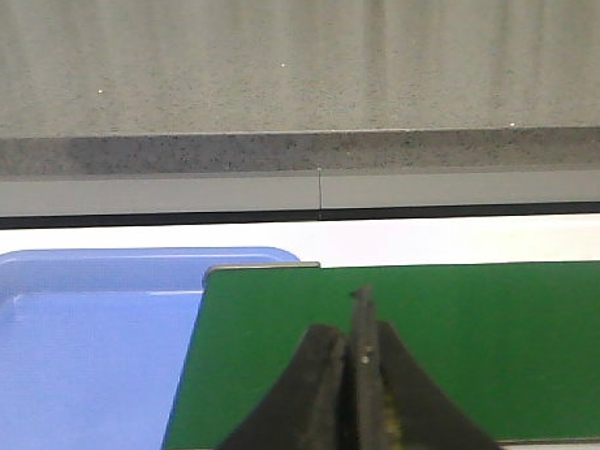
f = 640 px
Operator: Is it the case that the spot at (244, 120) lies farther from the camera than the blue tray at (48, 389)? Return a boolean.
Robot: True
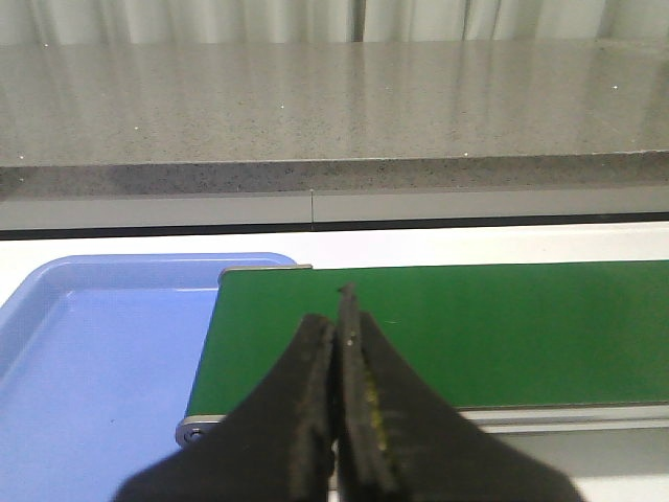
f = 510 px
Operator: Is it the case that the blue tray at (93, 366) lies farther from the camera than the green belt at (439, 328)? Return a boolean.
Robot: True
